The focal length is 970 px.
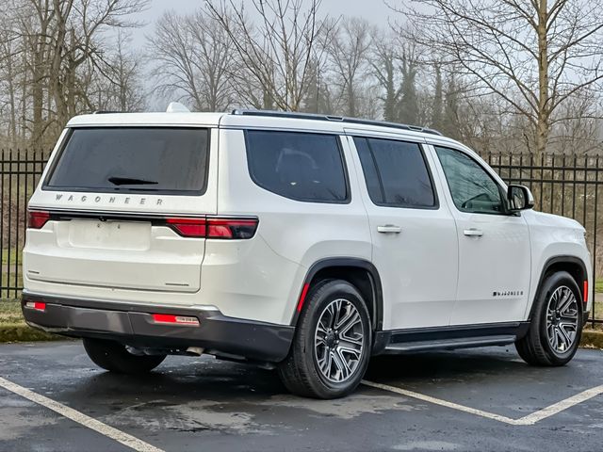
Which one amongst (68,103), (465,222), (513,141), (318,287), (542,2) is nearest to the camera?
(318,287)

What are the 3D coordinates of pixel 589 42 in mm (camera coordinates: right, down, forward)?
(4387, -2793, 14812)

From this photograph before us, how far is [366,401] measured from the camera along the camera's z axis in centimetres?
651

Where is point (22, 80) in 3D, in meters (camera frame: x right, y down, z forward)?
(-9.07, -4.73, 31.56)

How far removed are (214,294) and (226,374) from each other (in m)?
1.94

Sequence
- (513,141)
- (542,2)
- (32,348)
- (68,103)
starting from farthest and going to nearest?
(68,103)
(513,141)
(542,2)
(32,348)

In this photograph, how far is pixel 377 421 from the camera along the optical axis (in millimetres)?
5840

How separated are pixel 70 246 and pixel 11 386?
122cm

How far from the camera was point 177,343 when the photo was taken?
5895mm

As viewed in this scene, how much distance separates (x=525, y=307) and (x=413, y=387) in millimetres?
1509

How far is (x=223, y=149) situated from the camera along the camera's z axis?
19.6 ft

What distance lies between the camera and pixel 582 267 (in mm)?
8789

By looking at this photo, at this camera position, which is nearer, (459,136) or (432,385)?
(432,385)

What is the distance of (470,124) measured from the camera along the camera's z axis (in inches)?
970

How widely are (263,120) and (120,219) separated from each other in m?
1.13

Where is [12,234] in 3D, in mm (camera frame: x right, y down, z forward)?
(-8626, 239, 29031)

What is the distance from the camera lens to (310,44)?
42.7 ft

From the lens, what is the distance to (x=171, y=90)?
40594 mm

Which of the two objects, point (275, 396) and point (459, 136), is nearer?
point (275, 396)

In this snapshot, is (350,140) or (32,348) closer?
(350,140)

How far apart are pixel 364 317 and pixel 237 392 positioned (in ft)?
3.35

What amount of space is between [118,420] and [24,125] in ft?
95.1

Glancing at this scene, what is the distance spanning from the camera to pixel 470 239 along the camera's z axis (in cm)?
754
